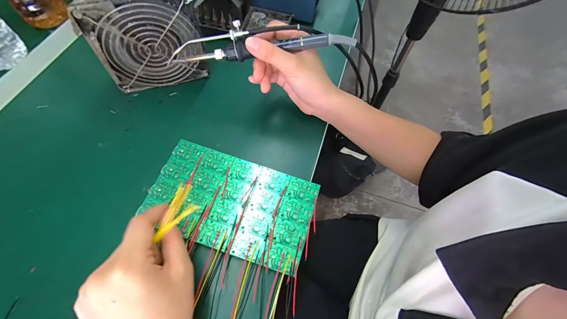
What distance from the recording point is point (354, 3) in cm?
45.7

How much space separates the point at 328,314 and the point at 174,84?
0.378m

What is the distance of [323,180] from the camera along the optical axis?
1.028 m

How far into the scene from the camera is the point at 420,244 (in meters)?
0.305

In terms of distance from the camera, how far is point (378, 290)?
0.358 meters

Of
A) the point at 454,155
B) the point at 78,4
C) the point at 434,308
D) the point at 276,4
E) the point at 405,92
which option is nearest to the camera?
the point at 434,308

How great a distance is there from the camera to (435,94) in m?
1.441

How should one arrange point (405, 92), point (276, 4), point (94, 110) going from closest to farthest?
point (94, 110)
point (276, 4)
point (405, 92)

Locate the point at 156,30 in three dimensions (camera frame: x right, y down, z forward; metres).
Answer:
(-0.145, -0.147, 0.300)

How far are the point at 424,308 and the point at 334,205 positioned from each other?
87.2 cm

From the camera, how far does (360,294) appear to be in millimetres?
376

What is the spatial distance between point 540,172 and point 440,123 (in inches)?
53.28

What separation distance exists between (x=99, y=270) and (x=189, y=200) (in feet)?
0.360

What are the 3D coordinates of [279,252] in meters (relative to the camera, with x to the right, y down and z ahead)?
(-0.004, 0.094, 0.268)

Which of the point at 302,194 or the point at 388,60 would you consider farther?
the point at 388,60

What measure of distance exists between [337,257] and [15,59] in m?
0.562

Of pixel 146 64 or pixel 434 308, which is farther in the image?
pixel 146 64

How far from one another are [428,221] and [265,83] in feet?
0.827

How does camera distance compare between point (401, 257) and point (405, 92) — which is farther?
point (405, 92)

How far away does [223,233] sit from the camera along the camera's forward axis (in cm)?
27.3

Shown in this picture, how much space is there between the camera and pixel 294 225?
0.281 meters

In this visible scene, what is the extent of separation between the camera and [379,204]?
111.1cm

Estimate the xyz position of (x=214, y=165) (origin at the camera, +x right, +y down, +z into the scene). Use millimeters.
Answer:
(-80, 7, 306)
